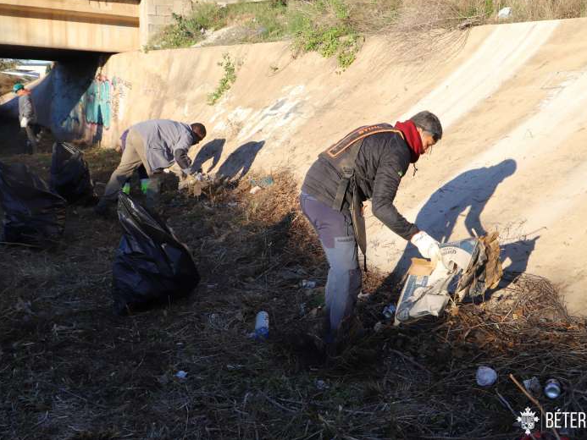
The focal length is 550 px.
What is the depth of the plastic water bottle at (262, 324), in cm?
395.0
